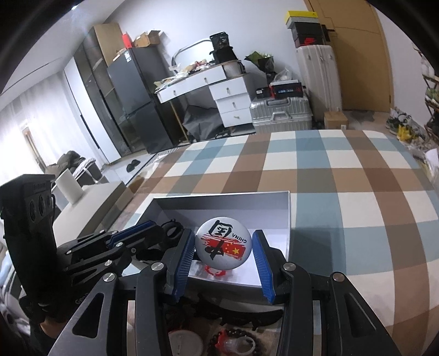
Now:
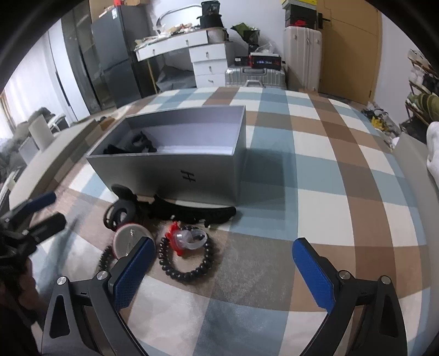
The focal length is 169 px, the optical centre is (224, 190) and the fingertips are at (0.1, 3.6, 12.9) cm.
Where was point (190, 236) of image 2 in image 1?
[239, 344]
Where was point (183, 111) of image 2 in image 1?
[220, 197]
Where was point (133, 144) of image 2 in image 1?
[168, 234]
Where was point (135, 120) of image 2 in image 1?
[165, 201]
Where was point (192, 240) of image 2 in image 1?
[241, 349]
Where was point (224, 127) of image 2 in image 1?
[270, 214]
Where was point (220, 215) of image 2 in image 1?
[267, 319]
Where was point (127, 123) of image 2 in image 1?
[157, 204]
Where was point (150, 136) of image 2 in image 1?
[185, 217]
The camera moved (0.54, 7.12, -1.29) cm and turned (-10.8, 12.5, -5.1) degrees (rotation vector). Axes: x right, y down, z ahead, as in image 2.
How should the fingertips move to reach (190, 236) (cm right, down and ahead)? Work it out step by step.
Same point in image 1: (239, 344)
Lens distortion: too large to triangulate
Depth by eye ≈ 13.4 cm
Right of the camera ≈ -2.8 cm
Down from the camera ≈ 3.8 cm
Offset = (right, down, depth) − fingertips = (-2.8, 3.8, 13.4) − (0.1, 3.6, 12.9) = (-2.9, 0.2, 0.5) cm
Would the fingertips close on that exact spot? maybe
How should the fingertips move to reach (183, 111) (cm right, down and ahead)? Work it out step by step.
Same point in image 1: (220, 197)
Lens distortion: too large to triangulate
Depth by eye ≈ 19.3 cm
Right of the camera ≈ -5.2 cm
Down from the camera ≈ -10.0 cm
Offset = (right, down, depth) − fingertips = (-5.2, -10.0, 19.3) − (0.1, 3.6, 12.9) = (-5.3, -13.6, 6.4) cm
Would the fingertips close on that exact spot? no
